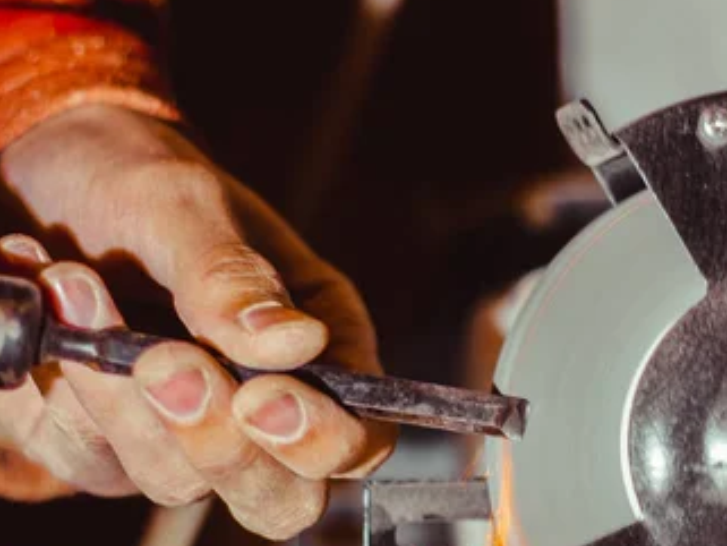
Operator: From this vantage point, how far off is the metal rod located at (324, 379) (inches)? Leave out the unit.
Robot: 14.6
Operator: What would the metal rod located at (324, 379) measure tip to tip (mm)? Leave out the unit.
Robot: 111
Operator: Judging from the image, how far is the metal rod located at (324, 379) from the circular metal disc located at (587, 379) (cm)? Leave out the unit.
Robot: 6.2
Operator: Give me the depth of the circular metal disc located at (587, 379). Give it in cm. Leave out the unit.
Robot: 36.2
